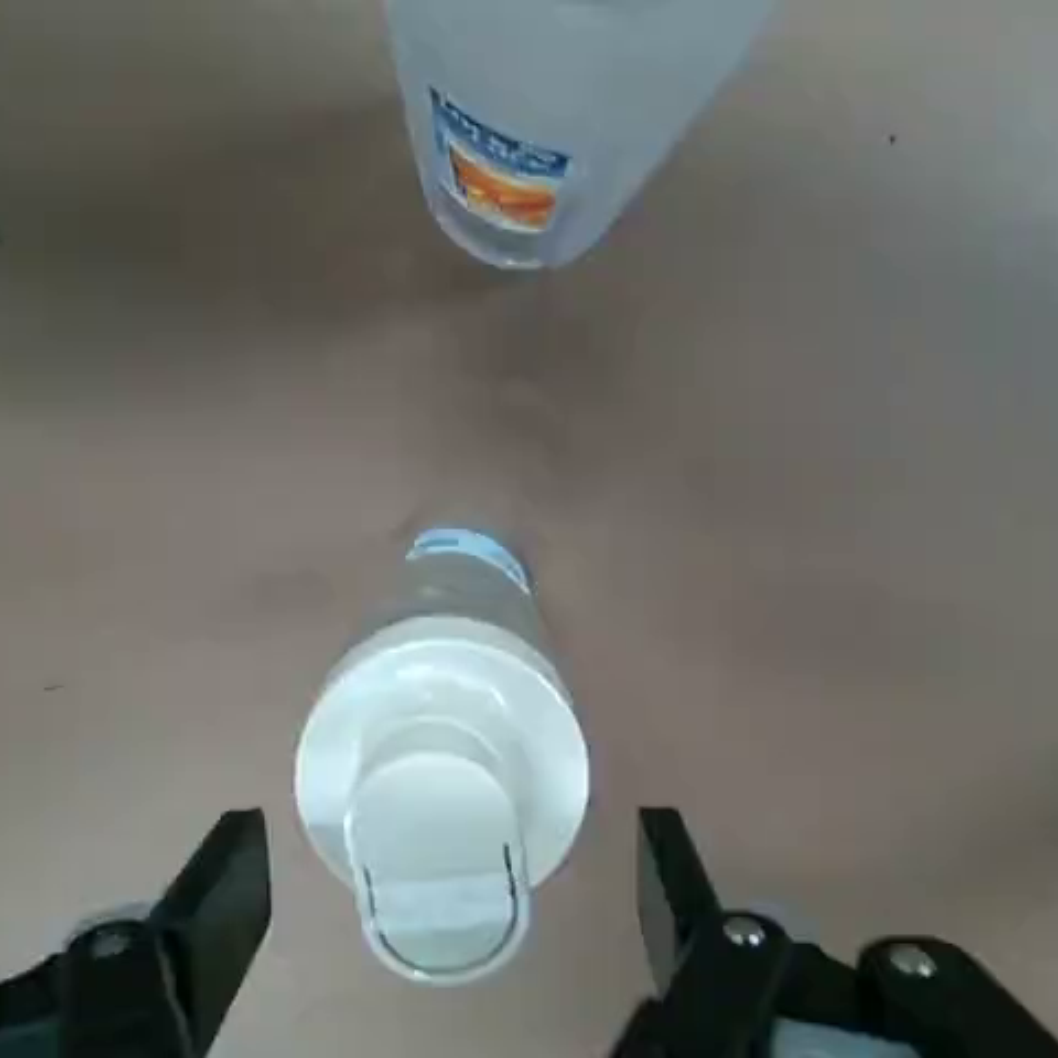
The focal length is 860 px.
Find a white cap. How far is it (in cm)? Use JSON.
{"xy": [441, 754], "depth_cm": 13.9}
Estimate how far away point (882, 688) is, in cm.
41.2
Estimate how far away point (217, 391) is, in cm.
37.9
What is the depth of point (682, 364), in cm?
38.7
